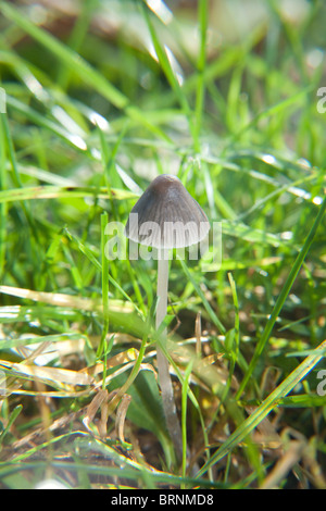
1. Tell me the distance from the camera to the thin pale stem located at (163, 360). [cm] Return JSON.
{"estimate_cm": 15.4}
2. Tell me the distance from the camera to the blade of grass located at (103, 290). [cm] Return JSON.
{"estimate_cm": 15.2}
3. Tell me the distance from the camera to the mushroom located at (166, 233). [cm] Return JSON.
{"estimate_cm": 14.7}
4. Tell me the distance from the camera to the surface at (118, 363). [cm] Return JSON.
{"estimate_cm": 15.9}
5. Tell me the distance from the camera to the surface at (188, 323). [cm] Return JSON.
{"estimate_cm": 19.0}
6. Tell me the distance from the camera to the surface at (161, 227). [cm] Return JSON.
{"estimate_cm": 14.8}
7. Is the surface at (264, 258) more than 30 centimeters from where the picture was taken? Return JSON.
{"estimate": false}
